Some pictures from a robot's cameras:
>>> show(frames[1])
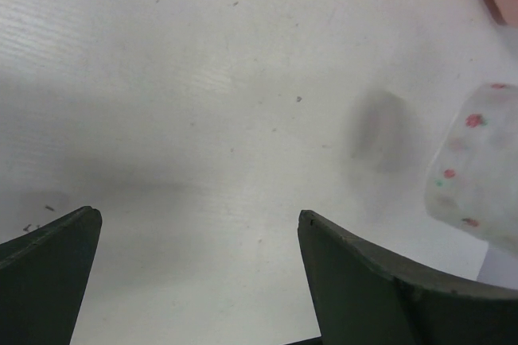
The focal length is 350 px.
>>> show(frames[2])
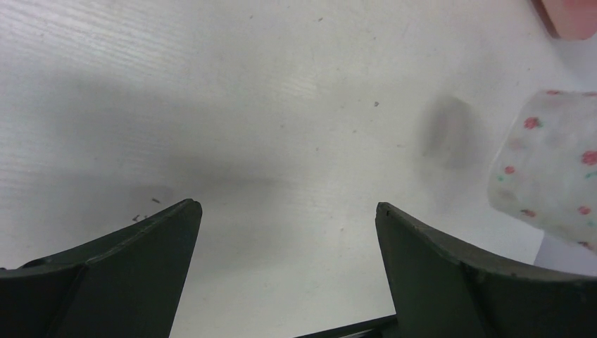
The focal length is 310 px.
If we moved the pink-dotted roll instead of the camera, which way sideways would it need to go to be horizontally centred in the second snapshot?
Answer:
left
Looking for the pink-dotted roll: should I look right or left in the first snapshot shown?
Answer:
right
